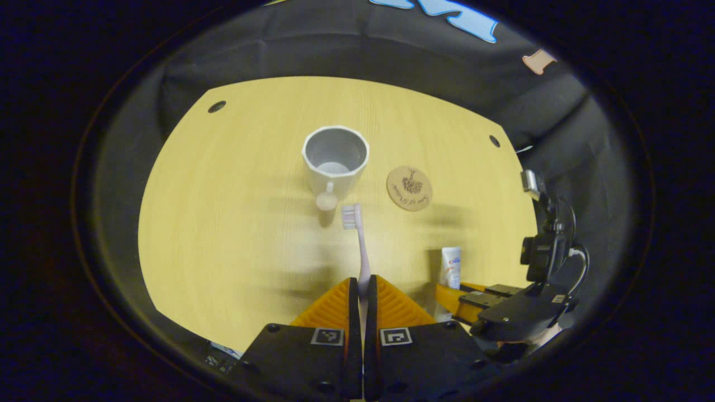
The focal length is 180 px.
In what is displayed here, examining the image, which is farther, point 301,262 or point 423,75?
point 423,75

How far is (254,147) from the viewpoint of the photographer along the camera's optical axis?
30.2cm

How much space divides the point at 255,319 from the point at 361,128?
479 mm

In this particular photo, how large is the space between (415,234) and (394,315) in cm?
24.5

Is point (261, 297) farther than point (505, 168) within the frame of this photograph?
No

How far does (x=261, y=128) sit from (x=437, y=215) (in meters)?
0.426

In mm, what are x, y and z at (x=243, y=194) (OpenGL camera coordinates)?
(-207, 20, -274)

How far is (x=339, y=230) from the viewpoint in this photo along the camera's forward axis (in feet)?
0.958

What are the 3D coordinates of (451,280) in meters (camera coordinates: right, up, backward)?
(0.148, -0.138, -0.234)

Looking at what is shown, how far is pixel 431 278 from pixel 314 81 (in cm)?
62.7

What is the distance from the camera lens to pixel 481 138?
0.456 m

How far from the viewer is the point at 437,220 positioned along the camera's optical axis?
1.082 feet

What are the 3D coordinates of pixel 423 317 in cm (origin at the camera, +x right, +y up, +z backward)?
(3.7, -7.4, -7.7)

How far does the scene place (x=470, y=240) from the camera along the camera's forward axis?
13.04 inches

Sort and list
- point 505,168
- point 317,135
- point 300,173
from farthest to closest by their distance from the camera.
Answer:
point 505,168 → point 300,173 → point 317,135

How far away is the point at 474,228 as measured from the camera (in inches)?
13.46

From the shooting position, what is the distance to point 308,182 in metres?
0.304

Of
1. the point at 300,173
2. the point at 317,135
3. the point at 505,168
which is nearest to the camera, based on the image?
the point at 317,135

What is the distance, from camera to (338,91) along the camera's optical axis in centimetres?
38.8

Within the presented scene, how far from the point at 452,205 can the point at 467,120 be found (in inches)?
15.76

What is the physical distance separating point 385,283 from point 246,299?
0.844 ft

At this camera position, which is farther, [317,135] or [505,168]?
[505,168]

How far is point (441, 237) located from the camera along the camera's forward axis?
1.053 feet
